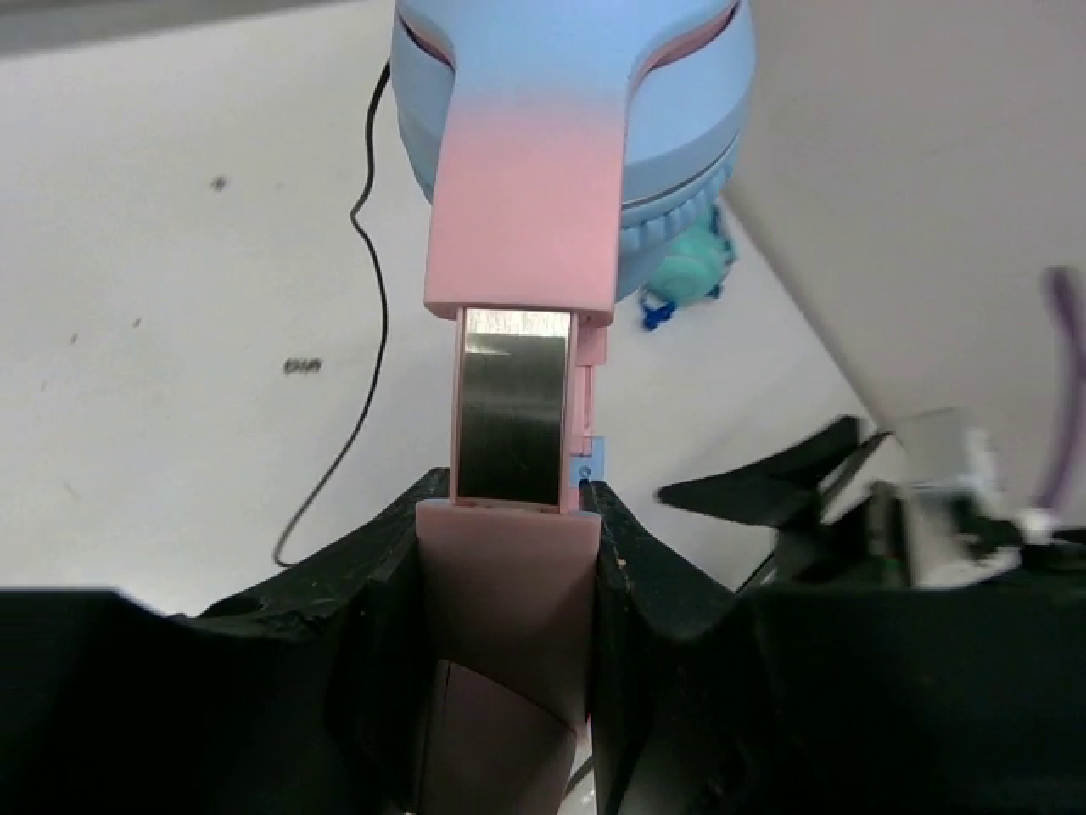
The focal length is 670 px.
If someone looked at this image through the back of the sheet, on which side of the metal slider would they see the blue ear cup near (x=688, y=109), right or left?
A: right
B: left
B
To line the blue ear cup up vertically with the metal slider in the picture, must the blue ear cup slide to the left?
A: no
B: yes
B
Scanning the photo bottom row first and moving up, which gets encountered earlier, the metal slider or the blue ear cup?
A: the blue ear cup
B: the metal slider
B
